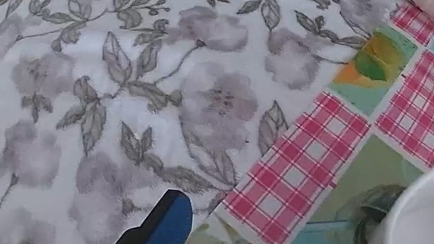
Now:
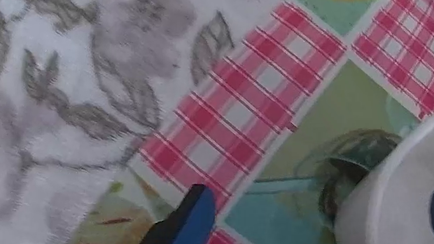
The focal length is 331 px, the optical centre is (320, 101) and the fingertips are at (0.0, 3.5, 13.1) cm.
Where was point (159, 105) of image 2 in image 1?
[235, 169]
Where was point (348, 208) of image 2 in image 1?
[373, 241]
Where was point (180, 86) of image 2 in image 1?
[250, 156]
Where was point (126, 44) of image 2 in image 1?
[207, 124]
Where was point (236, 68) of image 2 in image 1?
[291, 142]
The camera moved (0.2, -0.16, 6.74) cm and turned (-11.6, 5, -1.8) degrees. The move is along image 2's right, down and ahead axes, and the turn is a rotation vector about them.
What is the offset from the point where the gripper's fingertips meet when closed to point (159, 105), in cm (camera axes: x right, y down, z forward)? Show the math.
Same point in image 1: (235, 169)
Lens distortion: too large to triangulate
Depth by eye ≈ 14.9 cm
Right of the camera ≈ -7.9 cm
Down from the camera ≈ 0.2 cm
Offset = (right, down, depth) - fingertips = (-7.9, 0.2, 14.9) - (0.0, 3.5, 13.1) = (-7.9, -3.3, 1.8) cm
Between the fingers? no
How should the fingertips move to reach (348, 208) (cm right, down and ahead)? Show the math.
Same point in image 1: (373, 241)
Lens distortion: too large to triangulate
Depth by eye ≈ 13.8 cm
Right of the camera = (x - centre x) × depth / focal length = (348 - 320) × 13.8 / 331 = 1.2 cm
Down from the camera = (y - centre y) × depth / focal length = (208 - 101) × 13.8 / 331 = 4.5 cm
Offset = (right, down, depth) - fingertips = (1.2, 4.5, 13.8) - (0.0, 3.5, 13.1) = (1.2, 1.0, 0.7) cm
Between the fingers? maybe
